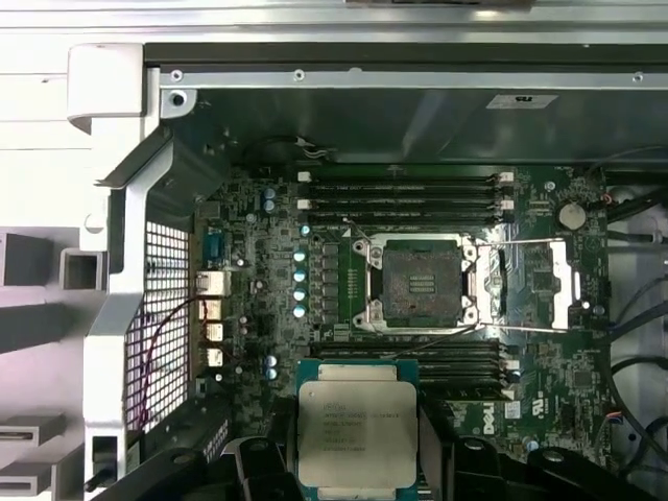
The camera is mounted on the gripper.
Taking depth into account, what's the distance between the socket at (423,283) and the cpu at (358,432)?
~17.6 centimetres
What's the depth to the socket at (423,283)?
~31.0 centimetres
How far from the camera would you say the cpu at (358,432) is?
~14.9 centimetres
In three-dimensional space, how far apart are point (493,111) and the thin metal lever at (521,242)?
~13.1 centimetres
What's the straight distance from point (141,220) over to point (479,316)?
~23.8 centimetres
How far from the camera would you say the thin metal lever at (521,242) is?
~31.3 centimetres
